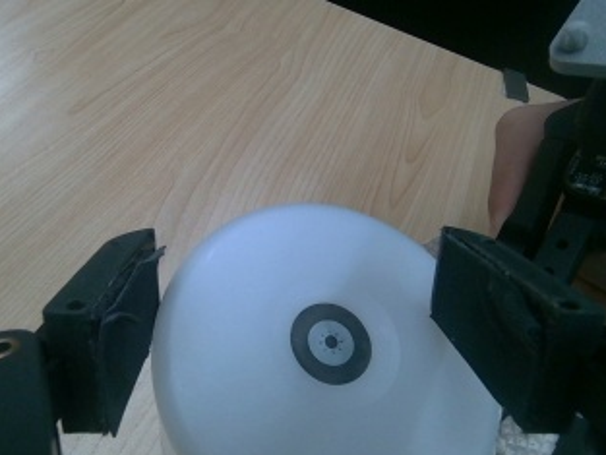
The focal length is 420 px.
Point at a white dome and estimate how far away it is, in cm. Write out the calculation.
Location: (337, 388)
Edges: (155, 334), (440, 334)
Size in pixels = 440 - 155 = 285 px
Physical size: about 5.9 cm
Depth = focal length * physical size / size in pixels = 420 * 5.9 / 285 = 8.7 cm
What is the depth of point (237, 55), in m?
0.35
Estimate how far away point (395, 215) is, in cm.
28.3
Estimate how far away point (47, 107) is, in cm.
28.7
